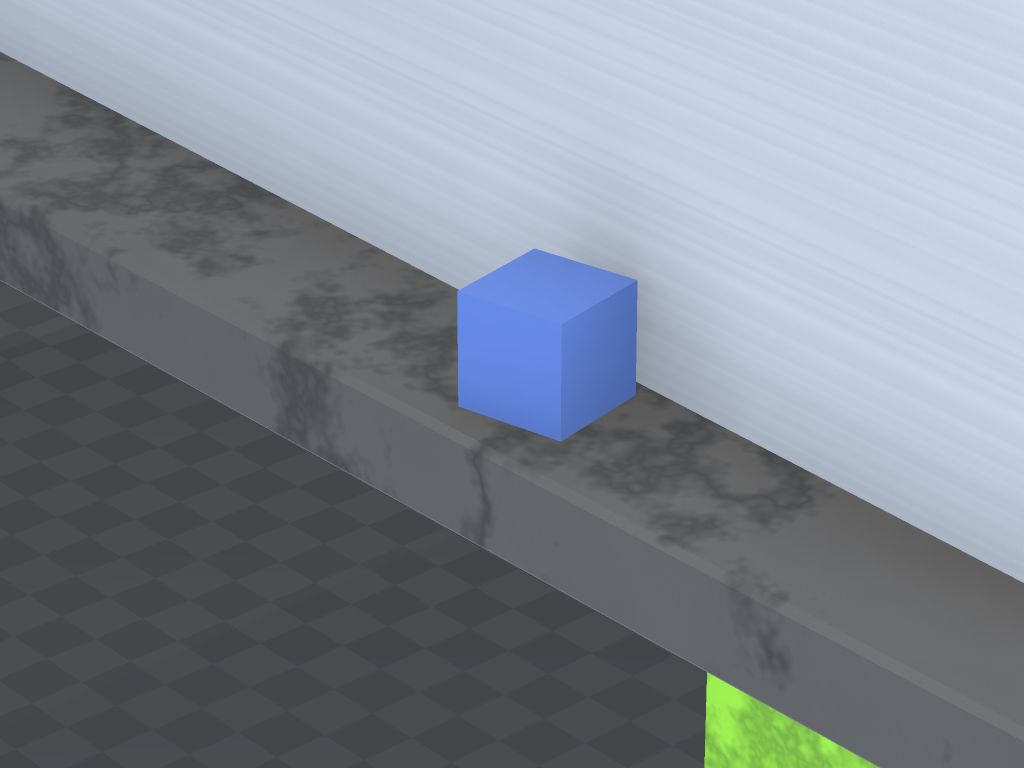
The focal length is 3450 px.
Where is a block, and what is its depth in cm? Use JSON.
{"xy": [547, 343], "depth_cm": 85.7}
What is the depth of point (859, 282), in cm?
81.7
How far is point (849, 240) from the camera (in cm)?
81.5
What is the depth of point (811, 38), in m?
0.805
